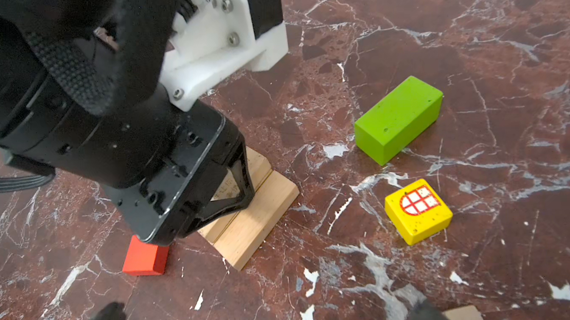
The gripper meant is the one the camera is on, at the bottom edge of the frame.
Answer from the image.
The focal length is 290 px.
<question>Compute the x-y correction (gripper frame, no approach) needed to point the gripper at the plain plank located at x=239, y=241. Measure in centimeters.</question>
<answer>The in-plane displacement from the gripper axis to the plain plank located at x=239, y=241 amounts to 1.7 cm to the left and 6.7 cm down.</answer>
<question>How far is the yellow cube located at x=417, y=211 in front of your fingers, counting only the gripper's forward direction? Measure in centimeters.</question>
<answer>Approximately 8.6 cm.</answer>
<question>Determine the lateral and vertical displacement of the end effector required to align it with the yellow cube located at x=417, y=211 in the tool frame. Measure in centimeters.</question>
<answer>To line the gripper up with the yellow cube located at x=417, y=211 in its own frame, it should move 10.1 cm to the right and 2.7 cm down.</answer>
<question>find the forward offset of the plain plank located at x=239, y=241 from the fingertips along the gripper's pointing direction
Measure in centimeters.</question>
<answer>Roughly 10.5 cm.</answer>
